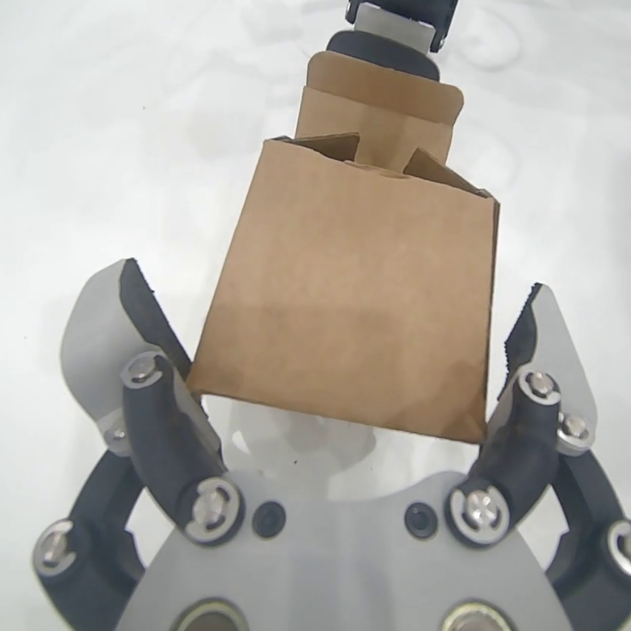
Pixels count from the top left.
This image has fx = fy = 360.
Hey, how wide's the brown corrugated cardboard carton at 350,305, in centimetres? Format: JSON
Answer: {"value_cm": 8.3}
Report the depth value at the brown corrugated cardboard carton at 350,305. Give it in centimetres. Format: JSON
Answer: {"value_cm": 10.6}
